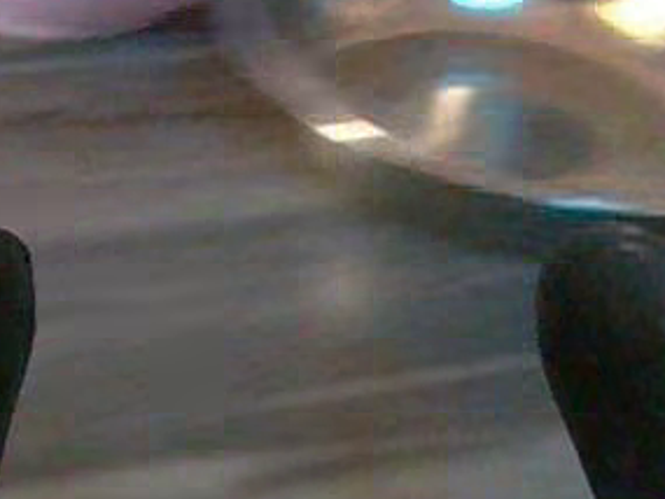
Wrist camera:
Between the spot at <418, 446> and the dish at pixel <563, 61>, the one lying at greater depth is the dish at pixel <563, 61>.
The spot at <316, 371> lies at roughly 18.0 cm from the camera.
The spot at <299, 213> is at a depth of 21.5 cm.
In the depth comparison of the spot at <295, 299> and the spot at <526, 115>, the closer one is the spot at <295, 299>.
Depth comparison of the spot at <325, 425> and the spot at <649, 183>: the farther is the spot at <649, 183>.
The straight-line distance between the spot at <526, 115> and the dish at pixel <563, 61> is 3.0 cm.
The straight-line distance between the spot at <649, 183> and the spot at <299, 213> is 8.3 cm.
